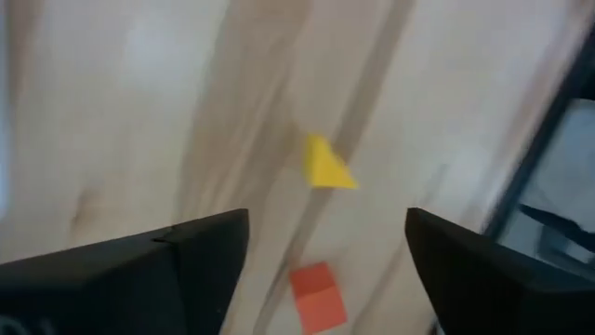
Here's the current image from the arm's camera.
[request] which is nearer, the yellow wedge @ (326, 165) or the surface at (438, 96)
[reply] It looks like the yellow wedge @ (326, 165) is nearer.
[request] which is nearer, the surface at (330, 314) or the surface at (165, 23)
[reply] It looks like the surface at (165, 23) is nearer.
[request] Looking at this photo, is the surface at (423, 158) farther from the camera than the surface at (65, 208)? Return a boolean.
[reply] true
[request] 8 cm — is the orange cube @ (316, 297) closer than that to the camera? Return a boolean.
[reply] false
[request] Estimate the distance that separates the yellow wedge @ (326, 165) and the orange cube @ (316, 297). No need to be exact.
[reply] approx 9 cm
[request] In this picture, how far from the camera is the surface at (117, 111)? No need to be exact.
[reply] I'd estimate 18 cm.
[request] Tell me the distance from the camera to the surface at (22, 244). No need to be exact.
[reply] Roughly 19 cm from the viewpoint.
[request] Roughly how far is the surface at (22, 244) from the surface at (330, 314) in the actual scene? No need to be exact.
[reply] approx 20 cm
